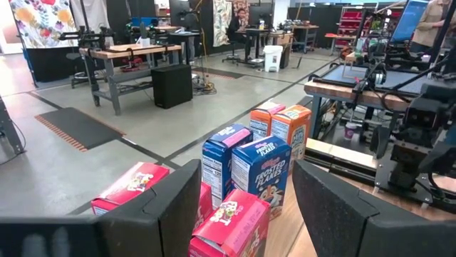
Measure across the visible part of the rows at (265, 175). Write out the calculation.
Physical size ≈ 8.1 cm
Edges: (231, 169), (286, 180)
Size in pixels = √((286 − 231)² + (180 − 169)²) = 56 px
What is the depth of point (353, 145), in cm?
218.7
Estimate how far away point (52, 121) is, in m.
3.057
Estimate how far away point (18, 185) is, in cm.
190.3
